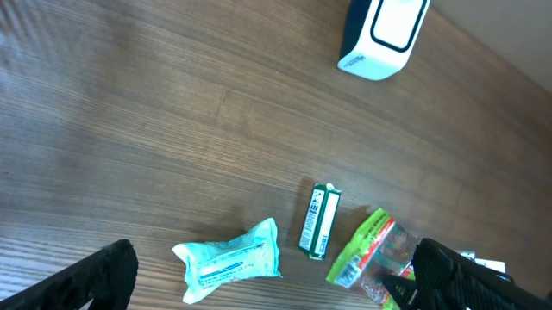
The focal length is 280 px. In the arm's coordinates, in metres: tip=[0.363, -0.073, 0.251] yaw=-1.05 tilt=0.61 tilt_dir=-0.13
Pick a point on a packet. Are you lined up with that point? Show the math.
Packet: pixel (221, 263)
Spot straight below the gripper: (191, 185)
Offset right in the image: about 0.028 m
Offset up in the image: about -0.083 m
Image right, in the arm's axes = (cos(yaw), sin(yaw)) = (cos(-1.05), sin(-1.05)) = (0.498, -0.867)
Image up, in the arm's axes = (-sin(yaw), cos(yaw)) = (0.867, 0.498)
Move = offset right * image right + offset up * image up = 0.028 * (0.498, -0.867) + (-0.083) * (0.867, 0.498) = (-0.058, -0.066) m
Goal = tip + move = (0.363, -0.073) + (-0.058, -0.066) = (0.305, -0.139) m
Distance to move = sqrt((-0.058)^2 + (-0.066)^2) = 0.088 m
Lined up (within 0.02 m)? 0.088 >= 0.02, so no
